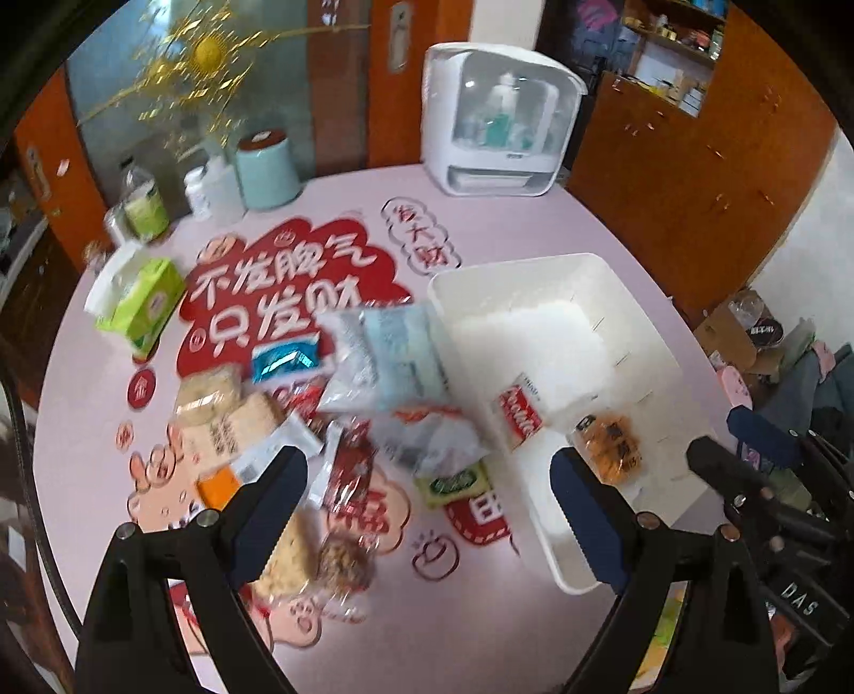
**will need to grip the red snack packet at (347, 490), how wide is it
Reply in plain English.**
The true width of the red snack packet at (347, 490) is 36 mm.

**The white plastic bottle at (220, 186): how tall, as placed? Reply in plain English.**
In this pose, the height of the white plastic bottle at (220, 186) is 122 mm.

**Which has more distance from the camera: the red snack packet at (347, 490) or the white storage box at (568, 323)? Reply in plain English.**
Ranking the white storage box at (568, 323) and the red snack packet at (347, 490) by depth, the farther comes out as the white storage box.

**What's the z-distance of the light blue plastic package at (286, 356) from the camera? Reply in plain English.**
From the viewpoint of this photo, the light blue plastic package at (286, 356) is 333 mm away.

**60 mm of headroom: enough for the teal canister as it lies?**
no

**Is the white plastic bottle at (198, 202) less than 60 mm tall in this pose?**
no

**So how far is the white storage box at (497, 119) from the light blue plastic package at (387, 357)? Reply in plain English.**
The actual distance between the white storage box at (497, 119) and the light blue plastic package at (387, 357) is close to 467 mm.

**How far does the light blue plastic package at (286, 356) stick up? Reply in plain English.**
The light blue plastic package at (286, 356) stands 20 mm high.

